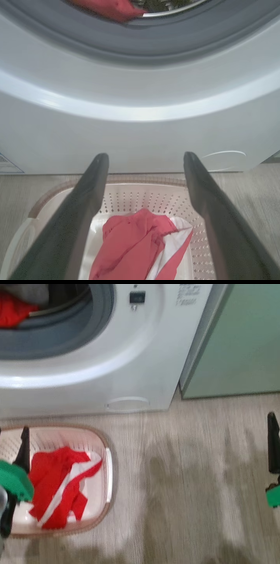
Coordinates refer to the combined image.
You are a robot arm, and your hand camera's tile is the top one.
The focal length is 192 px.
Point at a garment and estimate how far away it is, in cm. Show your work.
Location: (133, 245)
Edge pixels: (102, 244), (189, 244)
Apparent size = 189 − 102 = 87 px
Actual size ≈ 15.8 cm
Distance from the camera = focal length × actual size / apparent size = 192 × 15.8 / 87 = 34.9 cm
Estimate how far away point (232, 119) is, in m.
0.30
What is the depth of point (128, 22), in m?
0.23
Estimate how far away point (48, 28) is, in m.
0.19
